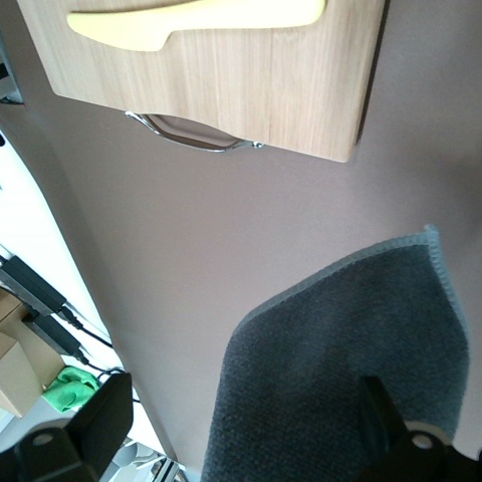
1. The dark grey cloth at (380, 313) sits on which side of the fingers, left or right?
right
